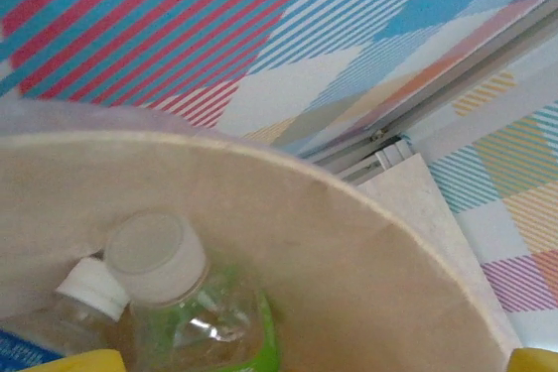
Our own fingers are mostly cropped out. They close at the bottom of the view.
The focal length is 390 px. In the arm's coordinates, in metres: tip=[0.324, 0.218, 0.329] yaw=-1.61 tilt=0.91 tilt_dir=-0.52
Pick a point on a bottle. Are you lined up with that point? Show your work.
Bottle: at (204, 324)
Spot straight below the gripper: (202, 362)
Error right in the image ≈ -0.003 m
Error up in the image ≈ 0.016 m
Image right, in the arm's axes = (cos(yaw), sin(yaw)) = (cos(-1.61), sin(-1.61)) = (-0.039, -0.999)
Image up, in the arm's axes = (-sin(yaw), cos(yaw)) = (0.999, -0.039)
Move = error right * image right + error up * image up = -0.003 * (-0.039, -0.999) + 0.016 * (0.999, -0.039) = (0.016, 0.002) m
Goal = tip + move = (0.324, 0.218) + (0.016, 0.002) = (0.340, 0.220) m
Length of the move = sqrt(0.016^2 + 0.002^2) = 0.016 m
Lined up (within 0.02 m)? 0.016 < 0.02, so yes
